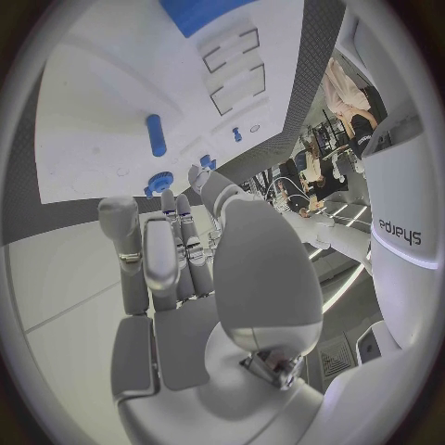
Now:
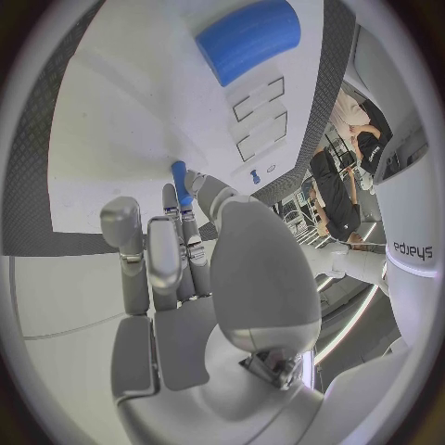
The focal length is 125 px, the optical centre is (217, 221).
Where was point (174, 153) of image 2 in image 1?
[149, 108]
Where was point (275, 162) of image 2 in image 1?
[259, 122]
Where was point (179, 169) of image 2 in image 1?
[154, 123]
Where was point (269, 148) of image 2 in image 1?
[249, 104]
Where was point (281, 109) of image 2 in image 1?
[257, 61]
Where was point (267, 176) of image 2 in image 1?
[251, 136]
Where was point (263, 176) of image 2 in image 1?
[246, 135]
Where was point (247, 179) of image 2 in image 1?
[228, 136]
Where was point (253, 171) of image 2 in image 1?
[235, 129]
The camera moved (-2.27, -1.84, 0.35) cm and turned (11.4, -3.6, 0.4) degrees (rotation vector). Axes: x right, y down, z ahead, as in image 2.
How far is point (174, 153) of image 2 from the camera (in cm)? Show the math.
Same point in image 1: (149, 108)
Lens distortion: too large to triangulate
Estimated depth ≈ 12.0 cm
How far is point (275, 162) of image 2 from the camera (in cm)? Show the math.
Same point in image 1: (259, 122)
Lens distortion: too large to triangulate
Estimated depth ≈ 22.8 cm
